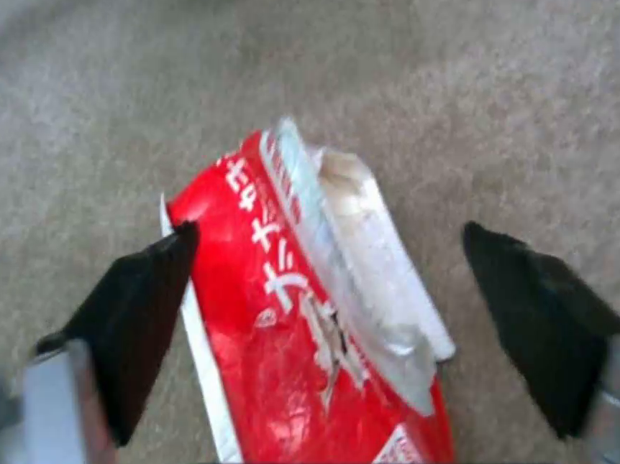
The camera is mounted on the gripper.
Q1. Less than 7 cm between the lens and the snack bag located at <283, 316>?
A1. Nope

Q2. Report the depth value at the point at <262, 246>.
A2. Around 16 cm

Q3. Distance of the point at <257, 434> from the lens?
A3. Around 13 cm

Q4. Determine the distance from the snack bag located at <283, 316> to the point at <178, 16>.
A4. Around 21 cm

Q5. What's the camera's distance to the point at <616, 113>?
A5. Around 17 cm

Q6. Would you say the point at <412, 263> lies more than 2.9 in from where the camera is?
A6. Yep

